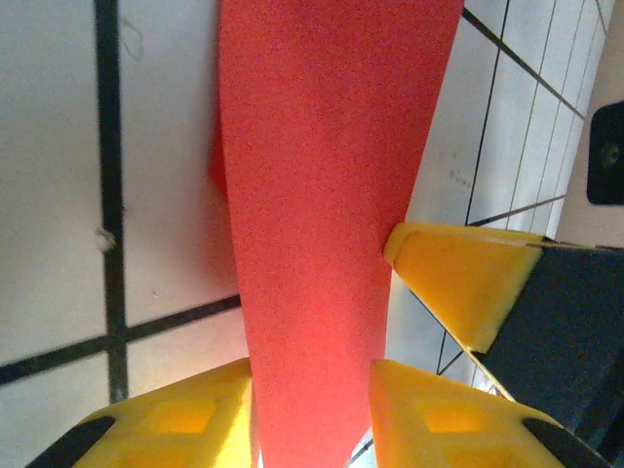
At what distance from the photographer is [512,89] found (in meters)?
0.236

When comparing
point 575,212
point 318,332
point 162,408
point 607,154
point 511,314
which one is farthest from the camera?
point 575,212

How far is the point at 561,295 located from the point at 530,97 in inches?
8.76

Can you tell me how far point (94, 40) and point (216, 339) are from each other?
0.227 feet

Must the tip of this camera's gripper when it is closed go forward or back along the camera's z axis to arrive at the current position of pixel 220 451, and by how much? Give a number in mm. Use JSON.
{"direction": "back", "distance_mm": 38}

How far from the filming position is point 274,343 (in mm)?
114

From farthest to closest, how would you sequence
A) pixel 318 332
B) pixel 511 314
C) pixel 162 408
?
pixel 318 332 > pixel 511 314 > pixel 162 408

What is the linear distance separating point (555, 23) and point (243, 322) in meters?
0.316

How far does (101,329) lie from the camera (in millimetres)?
74

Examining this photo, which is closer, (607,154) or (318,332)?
(318,332)

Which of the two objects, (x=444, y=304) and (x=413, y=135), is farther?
(x=413, y=135)

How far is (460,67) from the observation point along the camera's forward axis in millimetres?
172

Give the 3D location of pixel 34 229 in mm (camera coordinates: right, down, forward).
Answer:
(-45, -1, 62)

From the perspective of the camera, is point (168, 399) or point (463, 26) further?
point (463, 26)

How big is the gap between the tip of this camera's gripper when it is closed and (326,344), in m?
0.041

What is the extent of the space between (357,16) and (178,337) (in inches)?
3.85

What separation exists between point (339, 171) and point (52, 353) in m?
0.085

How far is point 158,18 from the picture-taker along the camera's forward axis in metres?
0.069

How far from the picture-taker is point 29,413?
68mm

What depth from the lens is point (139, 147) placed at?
0.236 ft

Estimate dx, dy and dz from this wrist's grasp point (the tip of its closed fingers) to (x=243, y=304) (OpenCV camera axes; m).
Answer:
(-0.019, -0.016, 0.007)

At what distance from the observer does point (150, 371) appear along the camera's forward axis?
0.085 metres

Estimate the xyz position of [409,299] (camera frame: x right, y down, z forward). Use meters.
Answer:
(0.049, 0.031, 0.188)

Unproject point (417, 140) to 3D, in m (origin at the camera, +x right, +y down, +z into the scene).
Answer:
(0.042, -0.037, 0.150)

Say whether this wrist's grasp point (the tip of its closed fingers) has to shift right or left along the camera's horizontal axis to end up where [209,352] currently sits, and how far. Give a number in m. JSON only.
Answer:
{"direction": "left", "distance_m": 0.027}

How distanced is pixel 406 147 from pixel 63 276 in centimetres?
11.7

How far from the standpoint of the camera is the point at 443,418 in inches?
2.83
